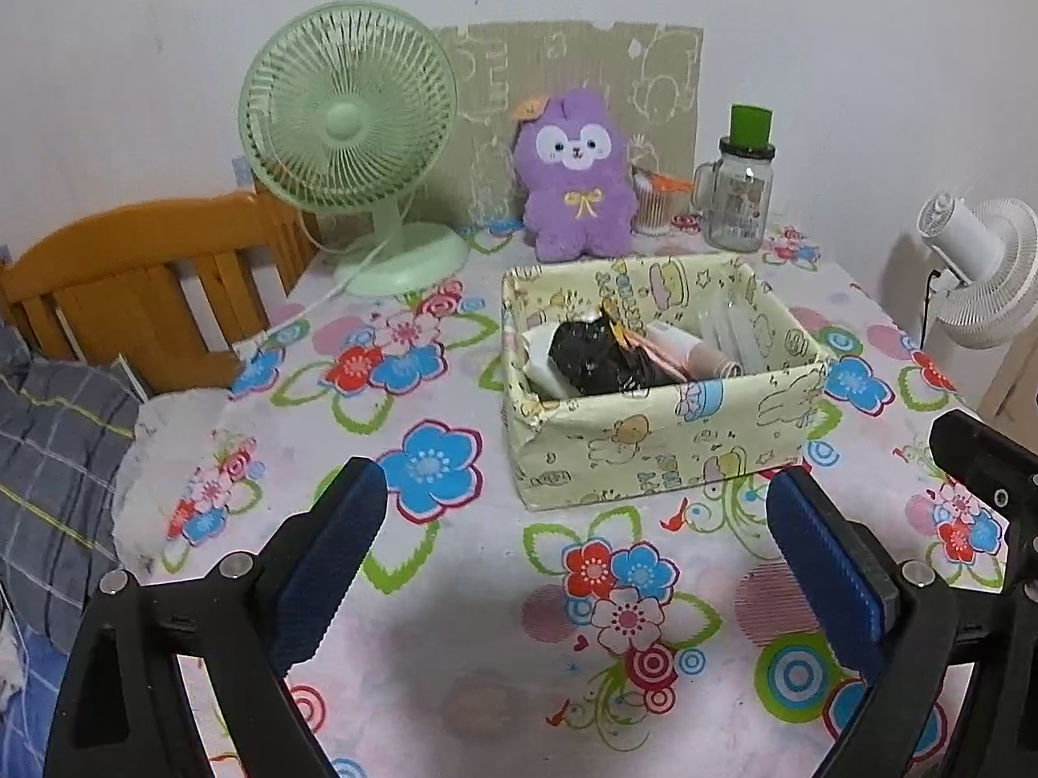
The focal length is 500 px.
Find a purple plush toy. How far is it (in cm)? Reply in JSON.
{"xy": [569, 154], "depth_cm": 56.1}
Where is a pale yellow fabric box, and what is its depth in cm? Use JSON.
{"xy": [637, 443], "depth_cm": 27.2}
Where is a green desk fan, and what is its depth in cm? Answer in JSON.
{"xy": [347, 111], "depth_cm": 37.2}
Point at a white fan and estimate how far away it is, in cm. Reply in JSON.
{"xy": [962, 233], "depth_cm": 60.0}
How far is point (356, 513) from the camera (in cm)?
9.4
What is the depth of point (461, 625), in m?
0.240
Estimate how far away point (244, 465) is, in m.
0.322
